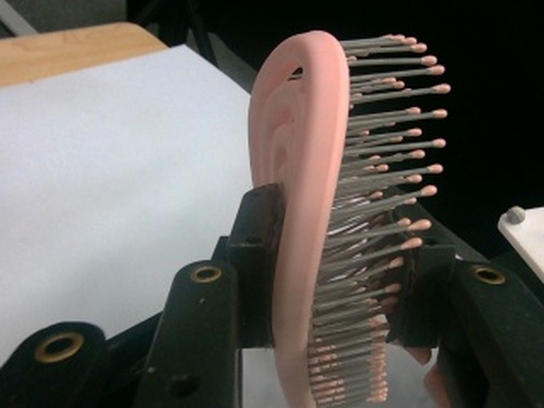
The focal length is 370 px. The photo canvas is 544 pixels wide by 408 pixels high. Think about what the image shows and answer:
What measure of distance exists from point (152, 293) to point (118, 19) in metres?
1.683

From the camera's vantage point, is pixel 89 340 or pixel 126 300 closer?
pixel 89 340

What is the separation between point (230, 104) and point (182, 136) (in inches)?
3.54

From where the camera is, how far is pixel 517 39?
2.311 feet

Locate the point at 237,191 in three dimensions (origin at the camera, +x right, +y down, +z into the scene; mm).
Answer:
(-33, -12, 362)

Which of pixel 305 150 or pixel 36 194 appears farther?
pixel 36 194

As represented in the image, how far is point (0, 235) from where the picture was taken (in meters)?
0.264

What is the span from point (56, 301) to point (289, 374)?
0.731 ft

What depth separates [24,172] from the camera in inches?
11.84

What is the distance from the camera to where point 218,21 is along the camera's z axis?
53.01 inches

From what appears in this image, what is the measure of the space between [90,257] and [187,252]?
70 millimetres

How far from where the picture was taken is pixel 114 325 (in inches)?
9.84

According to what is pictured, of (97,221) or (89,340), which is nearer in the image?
(89,340)

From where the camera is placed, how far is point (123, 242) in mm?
290

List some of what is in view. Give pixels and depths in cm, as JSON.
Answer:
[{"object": "brush", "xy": [305, 170], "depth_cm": 6.9}]

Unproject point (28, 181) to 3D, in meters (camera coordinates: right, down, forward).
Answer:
(-0.191, -0.018, 0.297)

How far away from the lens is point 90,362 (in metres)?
0.055

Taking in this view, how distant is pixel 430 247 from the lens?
3.01 inches
